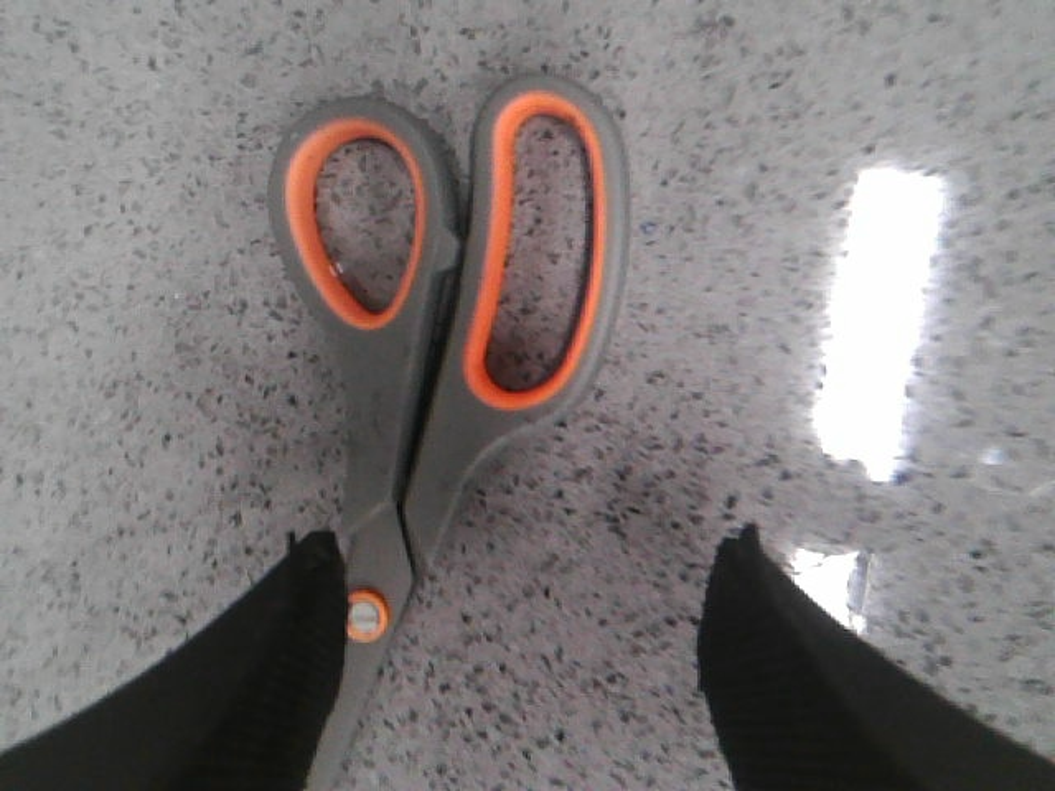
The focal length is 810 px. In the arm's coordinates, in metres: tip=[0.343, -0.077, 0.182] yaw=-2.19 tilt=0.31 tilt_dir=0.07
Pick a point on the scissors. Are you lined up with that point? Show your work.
Scissors: pixel (431, 411)
Where the gripper would land: (579, 478)
Error right in the image ≈ -0.032 m
Error up in the image ≈ 0.015 m
Image right, in the arm's axes = (cos(yaw), sin(yaw)) = (cos(-2.19), sin(-2.19)) = (-0.580, -0.814)
Image up, in the arm's axes = (-sin(yaw), cos(yaw)) = (0.814, -0.580)
Move = error right · image right + error up · image up = -0.032 · (-0.580, -0.814) + 0.015 · (0.814, -0.580) = (0.031, 0.017) m
Target = tip + move = (0.343, -0.077) + (0.031, 0.017) = (0.374, -0.060) m
Length of the move = √(0.031² + 0.017²) = 0.035 m
Lined up (within 0.02 m)? 0.035 ≥ 0.02, so no
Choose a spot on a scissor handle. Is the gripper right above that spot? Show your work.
Scissor handle: pixel (473, 412)
Where the gripper would land: (579, 478)
Error right in the image ≈ -0.022 m
Error up in the image ≈ 0.015 m
Image right, in the arm's axes = (cos(yaw), sin(yaw)) = (cos(-2.19), sin(-2.19)) = (-0.580, -0.814)
Image up, in the arm's axes = (-sin(yaw), cos(yaw)) = (0.814, -0.580)
Move = error right · image right + error up · image up = -0.022 · (-0.580, -0.814) + 0.015 · (0.814, -0.580) = (0.025, 0.009) m
Target = tip + move = (0.343, -0.077) + (0.025, 0.009) = (0.368, -0.068) m
Length of the move = √(0.025² + 0.009²) = 0.027 m
Lined up (within 0.02 m)? 0.027 ≥ 0.02, so no
